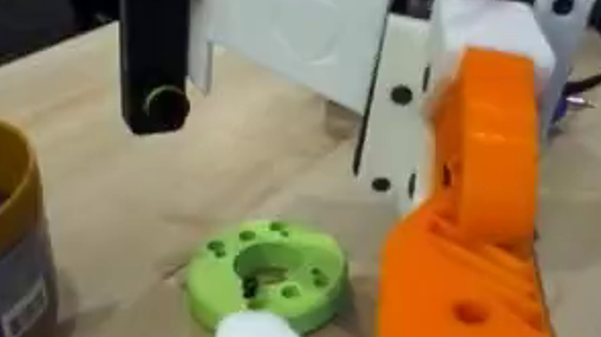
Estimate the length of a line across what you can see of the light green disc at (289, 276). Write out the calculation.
Physical size: about 8.8 cm
Edge pixels: (184, 274), (348, 278)
Size in pixels = sqrt((348 - 184)^2 + (278 - 274)^2) = 164 px
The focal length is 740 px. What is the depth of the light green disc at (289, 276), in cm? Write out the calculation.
Distance from the camera = focal length * physical size / size in pixels = 740 * 8.8 / 164 = 39.7 cm
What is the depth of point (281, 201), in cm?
50.0
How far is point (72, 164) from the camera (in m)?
0.522
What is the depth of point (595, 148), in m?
0.580
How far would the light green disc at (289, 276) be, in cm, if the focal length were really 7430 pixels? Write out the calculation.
Distance from the camera = focal length * physical size / size in pixels = 7430 * 8.8 / 164 = 398.7 cm
